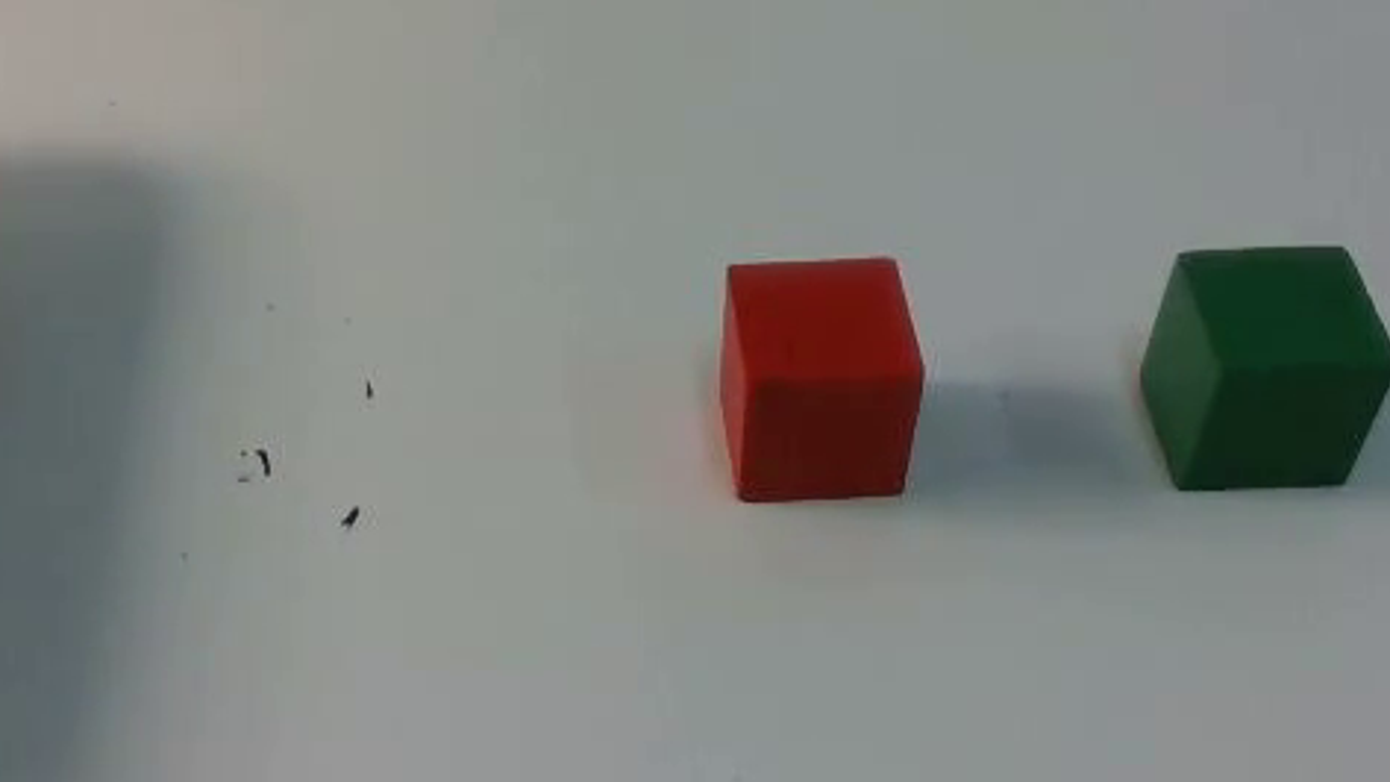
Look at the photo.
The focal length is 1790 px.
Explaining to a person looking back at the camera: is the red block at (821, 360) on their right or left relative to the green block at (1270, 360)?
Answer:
right
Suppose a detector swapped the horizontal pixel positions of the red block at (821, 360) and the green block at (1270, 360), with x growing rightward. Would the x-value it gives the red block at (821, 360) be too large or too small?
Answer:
too large
